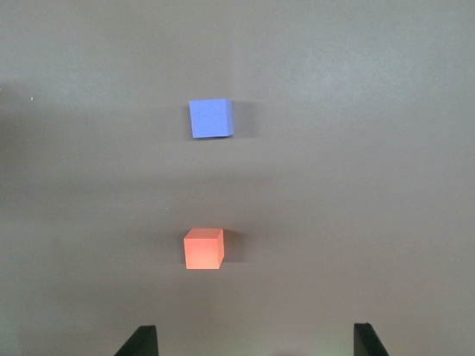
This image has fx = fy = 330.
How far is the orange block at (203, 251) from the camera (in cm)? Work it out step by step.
Actual size ≈ 7.5 cm
Endpoints: (203, 228), (203, 268)
Size in the image = 268 - 228 = 40 px
Depth = focal length * actual size / size in the image = 330 * 7.5 / 40 = 61.9 cm
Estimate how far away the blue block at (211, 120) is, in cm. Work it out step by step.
Actual size ≈ 6.0 cm
Endpoints: (210, 99), (212, 137)
Size in the image = sqrt((212 - 210)^2 + (137 - 99)^2) = 38 px
Depth = focal length * actual size / size in the image = 330 * 6.0 / 38 = 52.1 cm
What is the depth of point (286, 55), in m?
0.570
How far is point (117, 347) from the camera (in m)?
0.744
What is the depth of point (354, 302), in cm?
69.3
